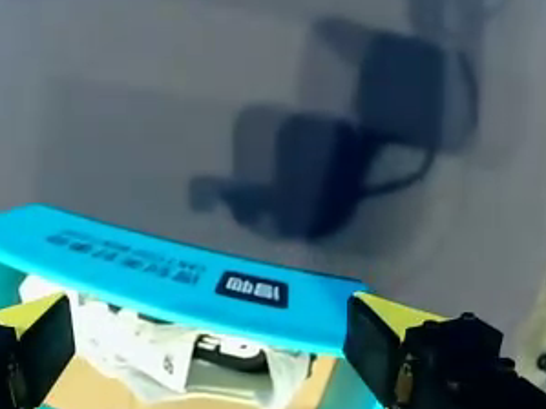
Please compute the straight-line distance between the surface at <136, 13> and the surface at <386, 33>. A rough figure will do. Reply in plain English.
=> The segment joining the surface at <136, 13> and the surface at <386, 33> has a length of 252 millimetres.
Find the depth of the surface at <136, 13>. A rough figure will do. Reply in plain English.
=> The z-distance from the camera to the surface at <136, 13> is 339 millimetres.
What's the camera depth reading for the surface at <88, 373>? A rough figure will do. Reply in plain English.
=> The range from the camera to the surface at <88, 373> is 400 millimetres.
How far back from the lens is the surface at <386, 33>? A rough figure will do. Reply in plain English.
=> From the viewpoint of this photo, the surface at <386, 33> is 336 millimetres away.
